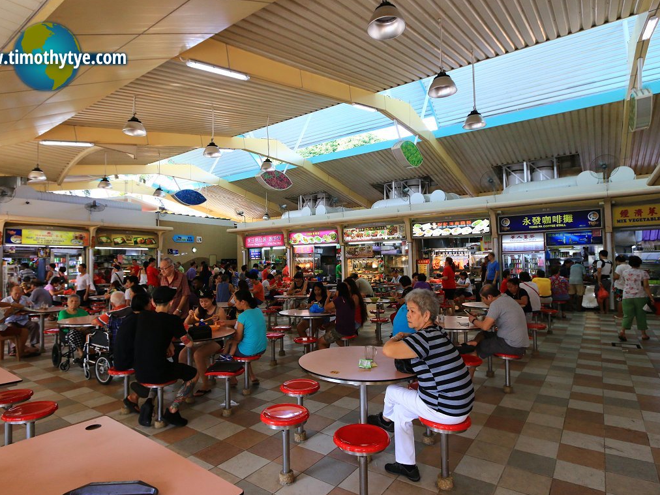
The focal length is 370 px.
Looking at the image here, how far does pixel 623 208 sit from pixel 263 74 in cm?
943

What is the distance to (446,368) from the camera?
2.43 m

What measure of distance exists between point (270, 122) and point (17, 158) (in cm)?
709

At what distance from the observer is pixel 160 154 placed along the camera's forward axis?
1112 centimetres

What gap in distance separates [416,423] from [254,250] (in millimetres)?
13886

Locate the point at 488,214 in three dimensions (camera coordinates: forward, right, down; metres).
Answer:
(11.12, 4.71, -0.97)

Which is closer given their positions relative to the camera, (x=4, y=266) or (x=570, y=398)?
(x=570, y=398)

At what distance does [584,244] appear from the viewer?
1005 cm

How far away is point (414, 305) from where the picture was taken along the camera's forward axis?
259 cm

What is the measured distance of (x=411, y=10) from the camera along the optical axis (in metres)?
4.96

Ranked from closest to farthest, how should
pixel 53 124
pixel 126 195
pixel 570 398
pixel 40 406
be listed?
pixel 40 406
pixel 570 398
pixel 53 124
pixel 126 195

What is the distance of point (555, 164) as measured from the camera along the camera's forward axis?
11.6 m

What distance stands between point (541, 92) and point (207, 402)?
35.4ft

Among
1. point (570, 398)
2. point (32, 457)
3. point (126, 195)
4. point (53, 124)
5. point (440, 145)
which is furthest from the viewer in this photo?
point (126, 195)

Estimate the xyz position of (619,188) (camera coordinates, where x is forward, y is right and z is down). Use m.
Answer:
(9.06, 6.94, -1.41)

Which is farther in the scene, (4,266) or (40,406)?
(4,266)

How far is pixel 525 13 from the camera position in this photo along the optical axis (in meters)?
5.06

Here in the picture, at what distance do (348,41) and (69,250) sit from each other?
40.6ft

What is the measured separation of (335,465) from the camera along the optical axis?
293 cm

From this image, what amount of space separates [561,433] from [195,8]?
549 centimetres

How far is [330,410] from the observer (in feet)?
13.2

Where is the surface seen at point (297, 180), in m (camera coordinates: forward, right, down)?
(15.60, -1.39, -2.82)

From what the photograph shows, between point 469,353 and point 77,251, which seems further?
point 77,251
